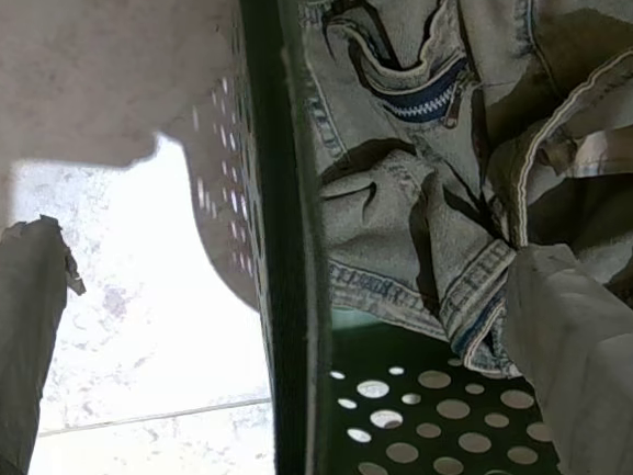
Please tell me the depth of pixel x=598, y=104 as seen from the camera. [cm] About 34.5 cm.
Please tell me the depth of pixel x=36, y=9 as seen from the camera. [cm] About 39.7 cm.
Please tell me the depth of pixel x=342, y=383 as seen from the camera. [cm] About 41.0 cm.
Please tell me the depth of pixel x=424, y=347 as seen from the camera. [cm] About 43.5 cm.
